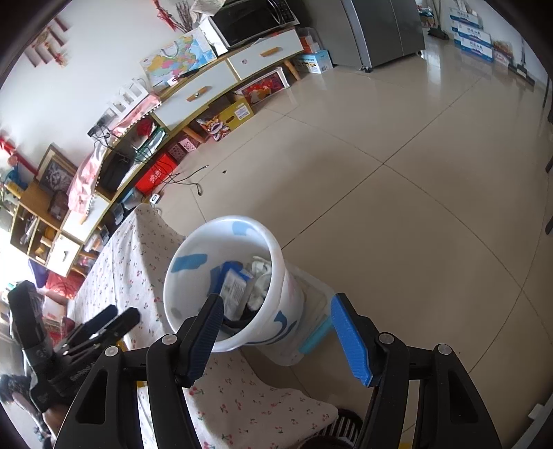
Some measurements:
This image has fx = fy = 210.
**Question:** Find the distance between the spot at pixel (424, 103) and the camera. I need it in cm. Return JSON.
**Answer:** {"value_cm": 64.7}

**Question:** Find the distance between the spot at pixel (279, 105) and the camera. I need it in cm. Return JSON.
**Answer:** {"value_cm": 101.0}

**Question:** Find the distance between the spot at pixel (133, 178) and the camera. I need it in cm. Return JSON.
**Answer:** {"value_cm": 102.6}

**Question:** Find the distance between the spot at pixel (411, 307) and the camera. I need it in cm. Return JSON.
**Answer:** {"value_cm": 40.9}

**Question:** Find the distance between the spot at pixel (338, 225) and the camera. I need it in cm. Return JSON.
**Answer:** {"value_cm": 57.4}

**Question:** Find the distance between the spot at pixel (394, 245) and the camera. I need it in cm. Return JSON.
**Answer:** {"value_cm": 48.7}

